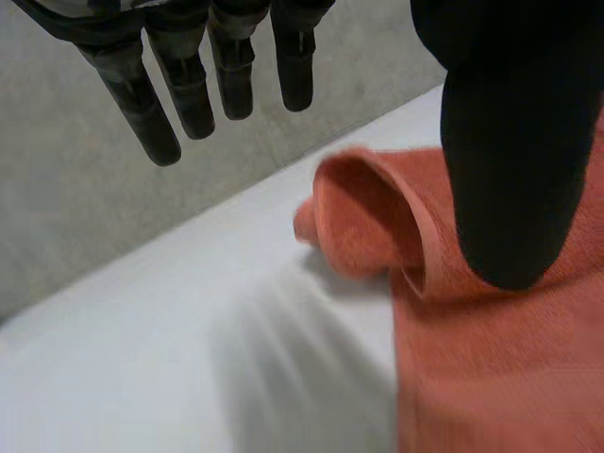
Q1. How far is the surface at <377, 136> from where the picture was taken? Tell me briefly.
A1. Maybe 25.6 in.

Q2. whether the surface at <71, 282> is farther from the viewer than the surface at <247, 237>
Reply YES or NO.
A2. YES.

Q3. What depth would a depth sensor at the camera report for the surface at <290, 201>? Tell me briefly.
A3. 21.2 in from the camera.

